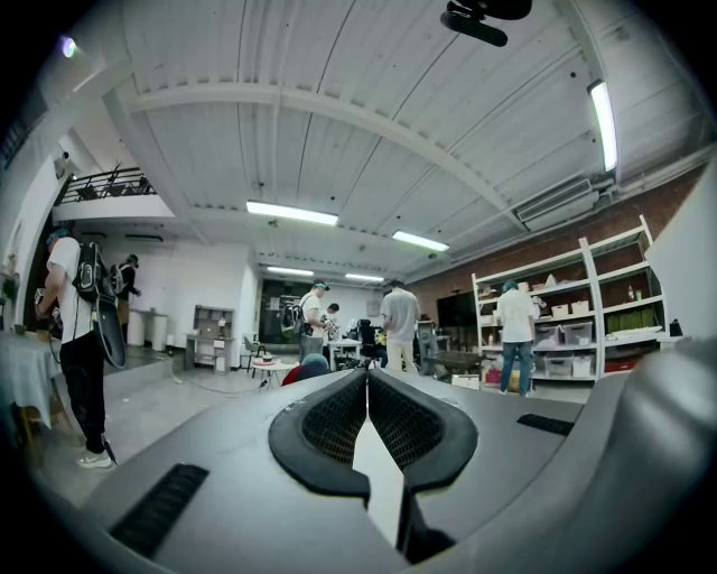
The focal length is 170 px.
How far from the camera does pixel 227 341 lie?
2.78m

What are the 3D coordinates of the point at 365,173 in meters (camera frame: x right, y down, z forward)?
(0.034, -1.358, 1.872)

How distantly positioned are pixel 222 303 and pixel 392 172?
389.5 cm

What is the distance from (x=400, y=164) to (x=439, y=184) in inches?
25.41

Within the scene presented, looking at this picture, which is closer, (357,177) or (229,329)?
(357,177)

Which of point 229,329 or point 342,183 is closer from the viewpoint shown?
point 342,183

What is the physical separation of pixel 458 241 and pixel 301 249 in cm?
357.0

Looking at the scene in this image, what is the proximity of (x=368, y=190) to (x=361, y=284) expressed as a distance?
327.0 centimetres

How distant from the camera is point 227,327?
9.464 feet

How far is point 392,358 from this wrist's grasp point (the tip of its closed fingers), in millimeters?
2264

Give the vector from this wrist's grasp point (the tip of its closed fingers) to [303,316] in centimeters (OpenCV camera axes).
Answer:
(-74.5, 35.4, 189.2)

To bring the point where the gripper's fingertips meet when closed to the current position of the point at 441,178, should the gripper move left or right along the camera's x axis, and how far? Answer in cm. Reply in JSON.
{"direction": "right", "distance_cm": 101.6}

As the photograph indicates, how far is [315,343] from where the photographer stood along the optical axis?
199.5cm

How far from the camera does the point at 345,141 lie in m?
1.45

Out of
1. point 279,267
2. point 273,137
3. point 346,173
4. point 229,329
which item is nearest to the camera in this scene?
point 273,137

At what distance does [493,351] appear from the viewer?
248.2 centimetres

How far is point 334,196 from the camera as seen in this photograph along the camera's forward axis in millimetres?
2268

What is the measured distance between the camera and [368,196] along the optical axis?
228.3 centimetres

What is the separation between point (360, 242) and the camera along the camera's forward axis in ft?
11.76

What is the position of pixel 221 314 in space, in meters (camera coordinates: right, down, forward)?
(-2.912, 0.635, 2.870)

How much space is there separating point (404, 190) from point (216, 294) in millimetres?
4012

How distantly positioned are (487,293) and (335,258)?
355.1 centimetres

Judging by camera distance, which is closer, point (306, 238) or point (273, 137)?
point (273, 137)

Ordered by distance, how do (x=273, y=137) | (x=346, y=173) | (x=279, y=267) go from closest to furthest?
1. (x=273, y=137)
2. (x=346, y=173)
3. (x=279, y=267)

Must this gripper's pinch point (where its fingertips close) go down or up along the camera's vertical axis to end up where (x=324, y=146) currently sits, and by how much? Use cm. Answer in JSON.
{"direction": "up", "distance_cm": 151.2}

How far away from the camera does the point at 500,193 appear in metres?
1.95

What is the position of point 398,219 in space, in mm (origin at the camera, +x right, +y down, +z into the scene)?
(609, -1115, 2797)
